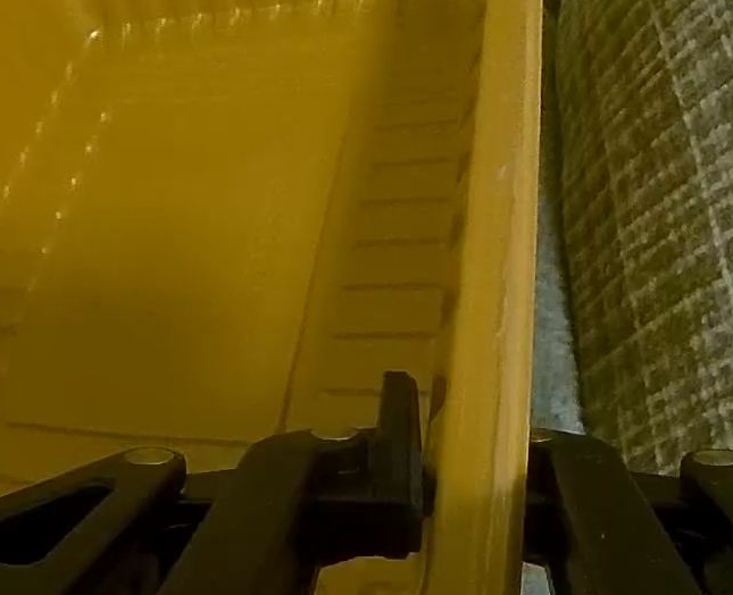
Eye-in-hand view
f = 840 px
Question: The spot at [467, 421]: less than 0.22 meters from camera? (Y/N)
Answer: Y

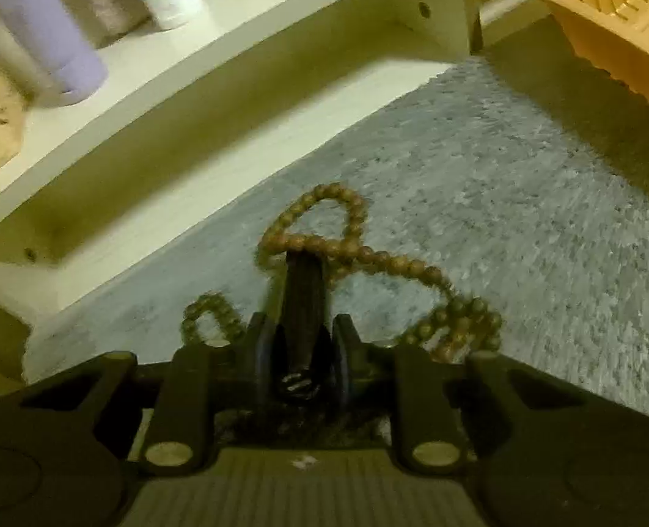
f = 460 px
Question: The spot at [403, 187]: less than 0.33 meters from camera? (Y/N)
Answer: Y

